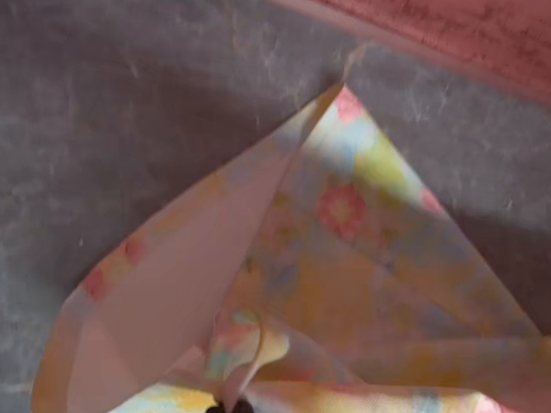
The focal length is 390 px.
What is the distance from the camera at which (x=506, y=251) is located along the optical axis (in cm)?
40.5

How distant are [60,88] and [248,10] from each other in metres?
0.16

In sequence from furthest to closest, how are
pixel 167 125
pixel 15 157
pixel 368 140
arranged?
pixel 368 140 → pixel 167 125 → pixel 15 157

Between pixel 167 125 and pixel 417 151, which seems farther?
pixel 417 151

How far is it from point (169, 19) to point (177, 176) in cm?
11.7

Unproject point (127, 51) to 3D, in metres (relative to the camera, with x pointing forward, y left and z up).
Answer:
(0.281, 0.111, 0.108)

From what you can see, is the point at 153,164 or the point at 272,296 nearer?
the point at 153,164

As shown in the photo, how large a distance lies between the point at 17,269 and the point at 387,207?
0.29 m

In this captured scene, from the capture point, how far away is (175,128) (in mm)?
288

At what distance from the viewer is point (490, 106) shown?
424 mm

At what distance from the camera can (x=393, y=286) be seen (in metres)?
0.35

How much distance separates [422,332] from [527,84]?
27.9cm

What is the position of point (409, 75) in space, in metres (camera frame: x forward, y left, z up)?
(0.387, -0.122, 0.115)

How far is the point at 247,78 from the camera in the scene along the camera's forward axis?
1.045 ft

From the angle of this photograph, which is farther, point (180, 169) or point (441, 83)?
point (441, 83)

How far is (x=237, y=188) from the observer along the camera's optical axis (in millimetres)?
302

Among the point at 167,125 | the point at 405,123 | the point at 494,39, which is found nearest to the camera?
the point at 167,125

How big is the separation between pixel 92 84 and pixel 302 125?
16.6 centimetres

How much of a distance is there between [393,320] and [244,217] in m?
0.15

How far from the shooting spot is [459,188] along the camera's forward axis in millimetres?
392

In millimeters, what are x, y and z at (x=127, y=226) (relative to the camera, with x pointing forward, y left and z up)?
(265, 104, -13)

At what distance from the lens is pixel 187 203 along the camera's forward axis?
0.28 m

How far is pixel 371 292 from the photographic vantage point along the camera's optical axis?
1.110ft
